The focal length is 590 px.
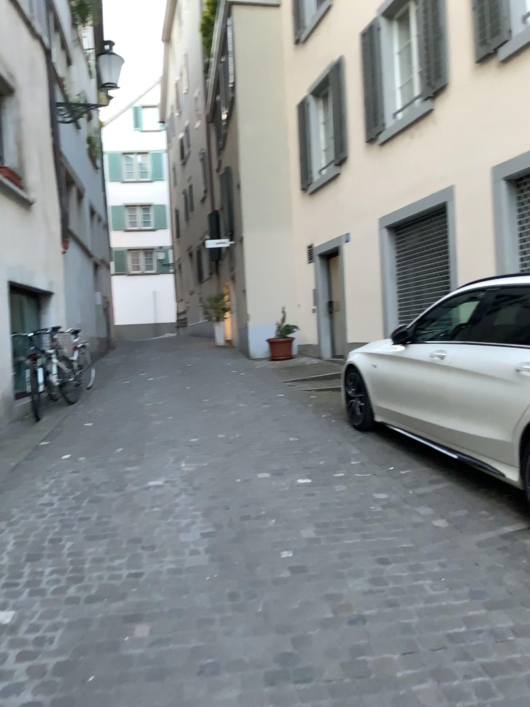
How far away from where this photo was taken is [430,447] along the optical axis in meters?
4.48

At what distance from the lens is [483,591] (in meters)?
2.67

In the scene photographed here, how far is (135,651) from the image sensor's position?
89.6 inches

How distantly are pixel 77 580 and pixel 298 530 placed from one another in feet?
4.05

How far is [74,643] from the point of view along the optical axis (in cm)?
234

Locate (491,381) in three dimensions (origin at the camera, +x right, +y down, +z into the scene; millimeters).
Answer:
(1404, 218, 3623)

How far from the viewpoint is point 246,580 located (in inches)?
111

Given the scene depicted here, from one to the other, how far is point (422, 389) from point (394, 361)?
0.48 meters

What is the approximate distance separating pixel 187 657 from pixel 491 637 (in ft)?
3.92

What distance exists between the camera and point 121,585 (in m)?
2.79

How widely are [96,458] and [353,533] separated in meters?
2.50

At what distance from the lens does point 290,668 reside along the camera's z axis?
2172mm

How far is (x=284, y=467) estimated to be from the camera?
4633 millimetres

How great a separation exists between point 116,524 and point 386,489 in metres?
1.81

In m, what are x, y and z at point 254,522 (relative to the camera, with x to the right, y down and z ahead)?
(-0.06, 1.06, 3.53)

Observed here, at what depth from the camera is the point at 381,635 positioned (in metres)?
2.36

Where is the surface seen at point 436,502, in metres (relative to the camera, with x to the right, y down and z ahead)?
(1.10, 1.00, 3.74)
